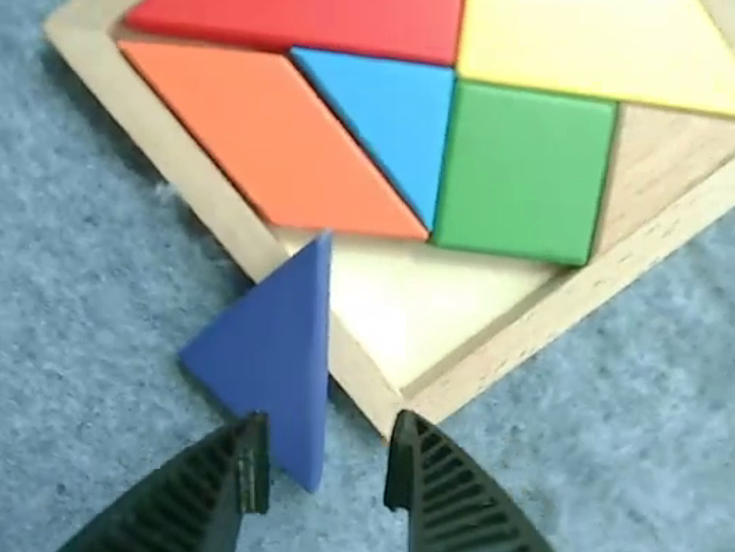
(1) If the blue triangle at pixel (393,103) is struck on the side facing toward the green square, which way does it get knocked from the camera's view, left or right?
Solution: left
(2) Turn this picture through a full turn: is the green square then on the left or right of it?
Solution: right
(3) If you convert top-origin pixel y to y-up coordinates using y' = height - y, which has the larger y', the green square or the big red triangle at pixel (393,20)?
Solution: the big red triangle
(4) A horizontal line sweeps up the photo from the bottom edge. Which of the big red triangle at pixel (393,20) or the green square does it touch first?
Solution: the green square
